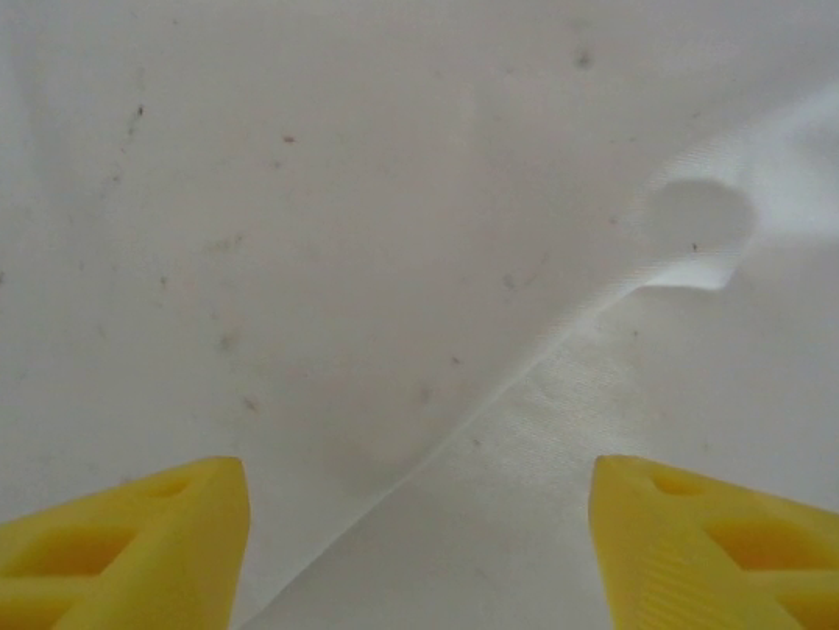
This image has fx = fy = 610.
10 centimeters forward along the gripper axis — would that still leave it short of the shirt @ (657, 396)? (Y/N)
N
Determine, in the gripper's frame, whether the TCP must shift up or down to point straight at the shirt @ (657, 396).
down
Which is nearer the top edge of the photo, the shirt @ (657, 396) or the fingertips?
the shirt @ (657, 396)
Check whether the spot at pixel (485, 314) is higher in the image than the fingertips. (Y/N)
Y
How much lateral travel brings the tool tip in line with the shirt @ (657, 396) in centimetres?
right by 6.3
